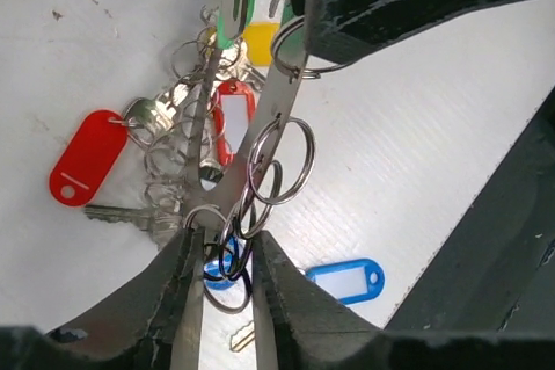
Claim one: the red-tagged key located at x=96, y=145 sits left of the blue-tagged key located at x=352, y=280. Claim two: the red-tagged key located at x=96, y=145 sits right of the blue-tagged key located at x=352, y=280. Which claim is false, the second claim or the first claim? -> the second claim
Taking x as the pixel column, increasing rightward, which object would argmax over x return: the blue-tagged key located at x=352, y=280 or the red-tagged key located at x=96, y=145? -> the blue-tagged key
